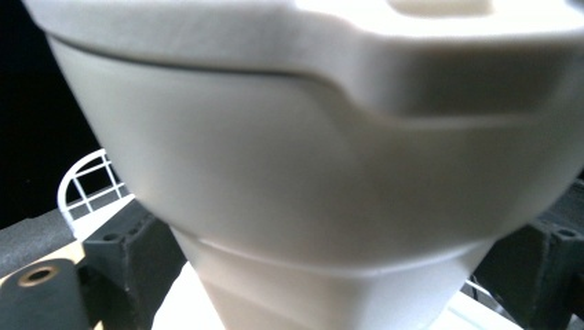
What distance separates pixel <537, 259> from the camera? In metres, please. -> around 0.066m
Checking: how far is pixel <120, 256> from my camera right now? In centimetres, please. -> around 6.4cm
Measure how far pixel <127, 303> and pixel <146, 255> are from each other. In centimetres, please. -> around 1.1cm
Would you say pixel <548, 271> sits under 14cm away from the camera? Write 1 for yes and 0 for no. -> 1
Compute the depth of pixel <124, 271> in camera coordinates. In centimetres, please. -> around 6.5cm
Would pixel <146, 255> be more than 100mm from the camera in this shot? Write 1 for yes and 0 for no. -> 0
